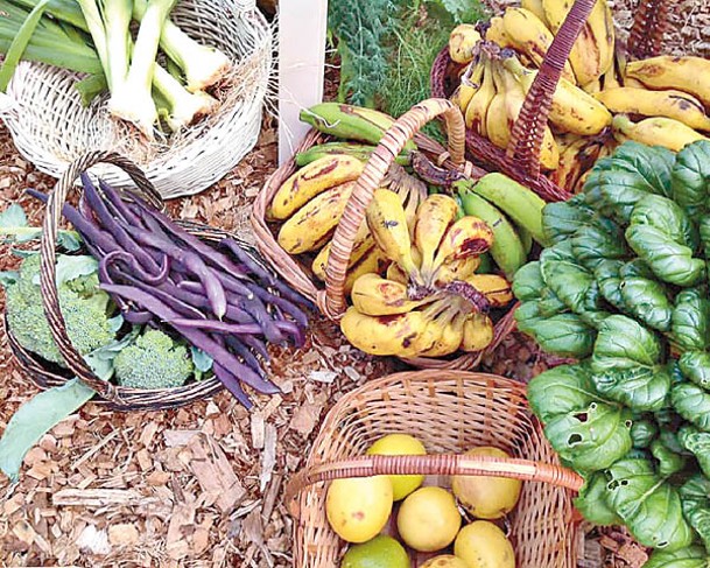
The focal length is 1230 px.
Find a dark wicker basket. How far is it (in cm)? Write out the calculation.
Position in the image: (57, 322)
Edges: (88, 154), (113, 408)
Span in pixels = sqrt((113 - 88)^2 + (408 - 154)^2) = 255 px
Physical span: about 28.3 cm
Distance from the camera = focal length * physical span / span in pixels = 1230 * 28.3 / 255 = 136.5 cm
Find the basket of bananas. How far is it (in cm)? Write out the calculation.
Position in the image: (399, 235)
Edges: (294, 158), (511, 318)
Span in pixels = sqrt((511 - 294)^2 + (318 - 158)^2) = 270 px
Physical span: about 30.8 cm
Distance from the camera = focal length * physical span / span in pixels = 1230 * 30.8 / 270 = 140.3 cm
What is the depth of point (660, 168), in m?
1.20
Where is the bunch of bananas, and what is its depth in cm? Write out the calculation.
Position in the image: (424, 282)
Edges: (408, 356), (444, 195)
Span in pixels = sqrt((444 - 408)^2 + (356 - 195)^2) = 165 px
Physical span: about 18.2 cm
Distance from the camera = focal length * physical span / span in pixels = 1230 * 18.2 / 165 = 135.7 cm
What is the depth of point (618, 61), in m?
1.55
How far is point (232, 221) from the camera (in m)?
1.62
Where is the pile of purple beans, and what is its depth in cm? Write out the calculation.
Position in the image: (189, 285)
Edges: (28, 191), (301, 345)
Span in pixels = sqrt((301 - 28)^2 + (345 - 191)^2) = 313 px
Physical span: about 36.4 cm
Distance from the camera = focal length * physical span / span in pixels = 1230 * 36.4 / 313 = 143.0 cm
